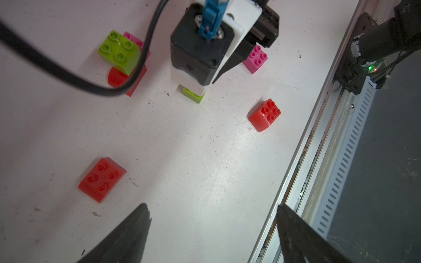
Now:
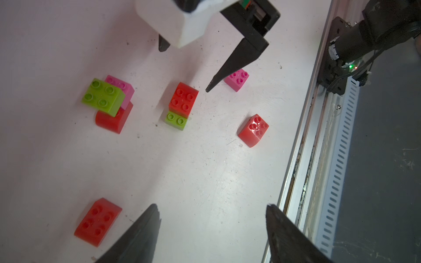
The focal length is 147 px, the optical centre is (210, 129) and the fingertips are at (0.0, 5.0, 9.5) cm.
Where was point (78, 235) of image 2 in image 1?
[82, 188]
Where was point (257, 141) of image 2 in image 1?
[267, 126]
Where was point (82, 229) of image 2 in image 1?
[87, 183]
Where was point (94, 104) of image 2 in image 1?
[110, 57]
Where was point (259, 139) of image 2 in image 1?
[269, 124]
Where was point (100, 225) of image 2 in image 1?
[104, 182]
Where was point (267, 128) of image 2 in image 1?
[279, 114]
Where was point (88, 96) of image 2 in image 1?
[104, 48]
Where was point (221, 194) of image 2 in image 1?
[224, 173]
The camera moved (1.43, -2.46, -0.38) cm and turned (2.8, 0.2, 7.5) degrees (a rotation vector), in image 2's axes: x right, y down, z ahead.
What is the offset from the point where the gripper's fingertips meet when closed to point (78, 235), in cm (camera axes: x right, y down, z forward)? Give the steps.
Same point in image 1: (82, 188)
Lens distortion: small, but non-square pixels can throw off triangulation
Depth by eye ≈ 17.9 cm
Right of the camera ≈ -16.1 cm
Down from the camera ≈ 12.1 cm
From the fingertips = (right, down, depth) - fingertips = (-16.1, 12.1, 17.9) - (0.0, 5.0, 9.5) = (-16.1, 7.1, 8.4) cm
Between the fingers? no
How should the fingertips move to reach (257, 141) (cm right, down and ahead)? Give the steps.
Same point in image 1: (267, 126)
Lens distortion: small, but non-square pixels can throw off triangulation
Depth by eye ≈ 25.4 cm
Right of the camera ≈ 8.1 cm
Down from the camera ≈ 1.8 cm
From the fingertips = (right, down, depth) - fingertips = (8.1, 1.8, 25.4) - (0.0, 5.0, 9.5) = (8.1, -3.2, 15.9) cm
Between the fingers? no
